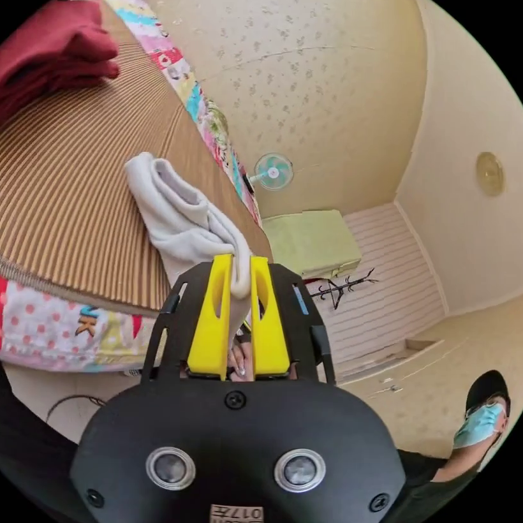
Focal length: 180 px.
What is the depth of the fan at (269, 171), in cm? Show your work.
Real size ≈ 33.2 cm
Edge pixels: (256, 164), (290, 182)
Apparent size = √((290 - 256)² + (182 - 164)²) = 38 px
Depth = focal length × real size / apparent size = 180 × 33.2 / 38 = 157.3 cm
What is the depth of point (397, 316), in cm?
191.2
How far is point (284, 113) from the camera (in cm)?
117.2
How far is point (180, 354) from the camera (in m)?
0.064
